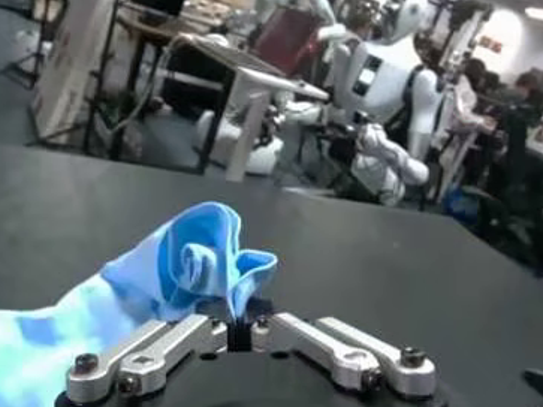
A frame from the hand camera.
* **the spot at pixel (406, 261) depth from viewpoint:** 0.658 meters.
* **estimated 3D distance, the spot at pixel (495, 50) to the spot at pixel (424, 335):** 7.187 meters.
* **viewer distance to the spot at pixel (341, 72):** 2.164 meters.
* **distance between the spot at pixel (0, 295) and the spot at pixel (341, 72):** 2.005 meters.
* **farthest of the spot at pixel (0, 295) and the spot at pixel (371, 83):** The spot at pixel (371, 83).
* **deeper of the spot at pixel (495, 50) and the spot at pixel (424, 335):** The spot at pixel (495, 50).
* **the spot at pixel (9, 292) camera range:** 0.329 meters.
